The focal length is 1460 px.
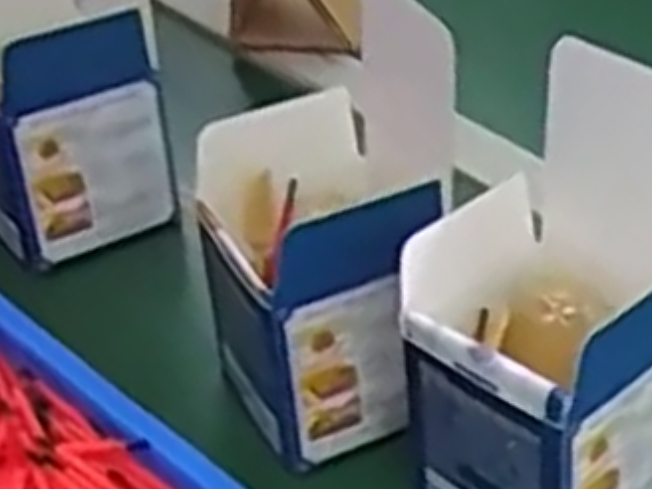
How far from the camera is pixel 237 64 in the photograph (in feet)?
3.05

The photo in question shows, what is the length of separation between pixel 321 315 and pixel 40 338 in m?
0.12

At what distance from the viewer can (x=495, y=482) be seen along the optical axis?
55.3 cm

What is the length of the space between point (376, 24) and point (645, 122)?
0.15 meters

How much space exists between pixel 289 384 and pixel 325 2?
1.679 ft

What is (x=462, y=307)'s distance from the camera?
1.869 ft

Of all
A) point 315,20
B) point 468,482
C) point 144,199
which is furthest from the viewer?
point 315,20

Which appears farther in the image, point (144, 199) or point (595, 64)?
point (144, 199)

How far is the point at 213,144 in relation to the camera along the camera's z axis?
0.63 m

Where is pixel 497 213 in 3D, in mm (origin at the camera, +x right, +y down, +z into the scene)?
(68, -12, 576)

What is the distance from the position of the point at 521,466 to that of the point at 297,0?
1.888 feet

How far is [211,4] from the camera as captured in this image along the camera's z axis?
0.95 meters

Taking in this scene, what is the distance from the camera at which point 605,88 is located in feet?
1.71

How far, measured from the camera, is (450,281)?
0.56 m

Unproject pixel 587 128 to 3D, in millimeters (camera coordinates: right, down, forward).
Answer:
(99, -44, 548)

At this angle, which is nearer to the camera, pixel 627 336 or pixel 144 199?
pixel 627 336

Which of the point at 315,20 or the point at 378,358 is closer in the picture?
the point at 378,358

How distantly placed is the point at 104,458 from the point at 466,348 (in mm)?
148

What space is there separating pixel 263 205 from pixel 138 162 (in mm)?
118

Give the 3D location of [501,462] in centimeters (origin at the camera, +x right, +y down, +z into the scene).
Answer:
(6.6, 8.2, 54.3)

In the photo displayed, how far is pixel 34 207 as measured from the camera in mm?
741

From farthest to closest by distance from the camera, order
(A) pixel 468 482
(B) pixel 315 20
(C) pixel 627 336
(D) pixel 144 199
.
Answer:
1. (B) pixel 315 20
2. (D) pixel 144 199
3. (A) pixel 468 482
4. (C) pixel 627 336

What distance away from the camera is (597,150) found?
54.6cm
